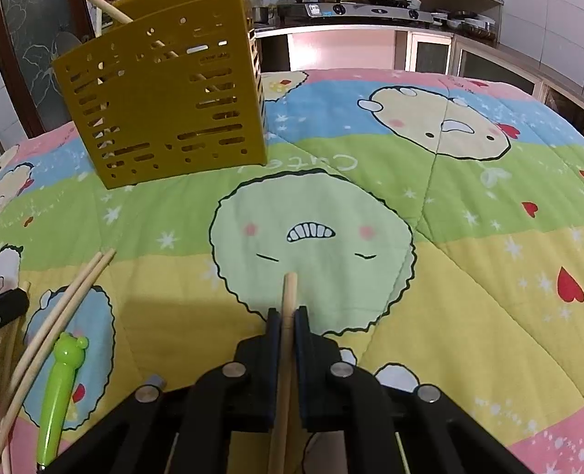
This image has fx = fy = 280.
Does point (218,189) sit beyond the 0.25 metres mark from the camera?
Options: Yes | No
No
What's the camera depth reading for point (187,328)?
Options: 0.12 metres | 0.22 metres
0.12 metres
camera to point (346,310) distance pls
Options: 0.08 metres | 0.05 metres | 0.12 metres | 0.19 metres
0.12 metres
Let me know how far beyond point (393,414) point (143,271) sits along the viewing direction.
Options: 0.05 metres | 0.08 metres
0.08 metres
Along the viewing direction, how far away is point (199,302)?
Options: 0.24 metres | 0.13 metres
0.13 metres
